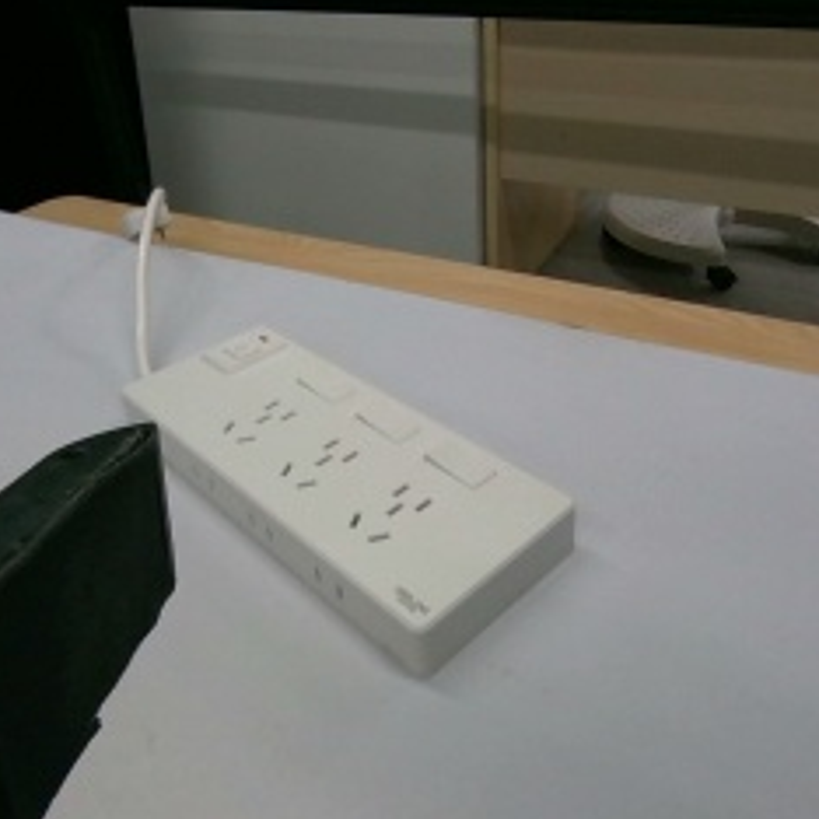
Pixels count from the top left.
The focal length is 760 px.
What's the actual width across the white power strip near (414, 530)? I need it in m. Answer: 0.086
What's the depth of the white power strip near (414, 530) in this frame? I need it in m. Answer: 0.282
